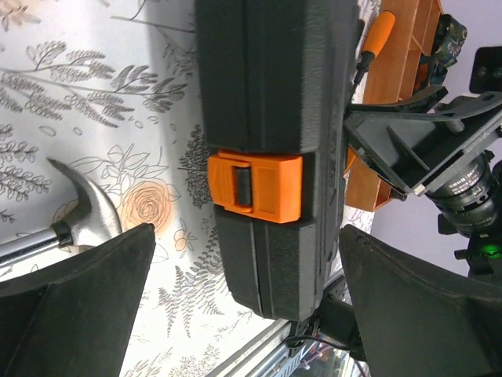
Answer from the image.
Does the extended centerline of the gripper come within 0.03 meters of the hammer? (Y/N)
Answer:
N
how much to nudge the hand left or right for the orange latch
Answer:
0.007 meters right
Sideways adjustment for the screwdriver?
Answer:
0.175 meters right
